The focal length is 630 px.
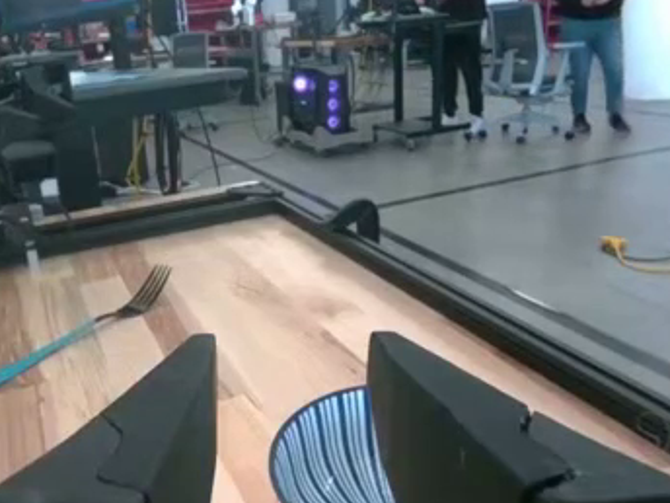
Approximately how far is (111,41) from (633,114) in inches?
200.16

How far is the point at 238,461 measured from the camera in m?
0.37

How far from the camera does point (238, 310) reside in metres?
0.56

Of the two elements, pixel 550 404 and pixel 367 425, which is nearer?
pixel 367 425

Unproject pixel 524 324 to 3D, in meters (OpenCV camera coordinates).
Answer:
(0.136, 0.054, 0.490)

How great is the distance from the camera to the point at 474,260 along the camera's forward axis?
2.99 metres

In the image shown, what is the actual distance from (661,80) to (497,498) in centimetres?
605.0

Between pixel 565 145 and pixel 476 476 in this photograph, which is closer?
pixel 476 476

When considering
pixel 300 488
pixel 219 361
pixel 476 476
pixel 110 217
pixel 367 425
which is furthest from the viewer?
pixel 110 217

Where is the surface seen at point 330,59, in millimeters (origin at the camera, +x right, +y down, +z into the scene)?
(-54, -1525, 5050)

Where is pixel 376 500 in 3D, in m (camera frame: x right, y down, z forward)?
(0.020, 0.125, 0.325)

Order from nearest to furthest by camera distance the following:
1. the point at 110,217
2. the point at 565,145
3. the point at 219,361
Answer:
the point at 219,361
the point at 110,217
the point at 565,145

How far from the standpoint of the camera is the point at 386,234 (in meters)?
3.36

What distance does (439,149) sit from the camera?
16.285 ft

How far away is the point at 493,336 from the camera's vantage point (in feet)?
1.62

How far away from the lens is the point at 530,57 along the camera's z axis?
15.740 feet

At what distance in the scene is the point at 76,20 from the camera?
1.11m

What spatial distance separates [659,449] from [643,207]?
354.2 centimetres

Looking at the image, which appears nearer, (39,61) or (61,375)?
(61,375)

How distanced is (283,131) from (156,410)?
205.71 inches

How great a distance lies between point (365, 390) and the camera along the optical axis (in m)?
0.33

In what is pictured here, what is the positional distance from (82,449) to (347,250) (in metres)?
0.62

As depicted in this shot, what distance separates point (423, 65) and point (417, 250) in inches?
101.00
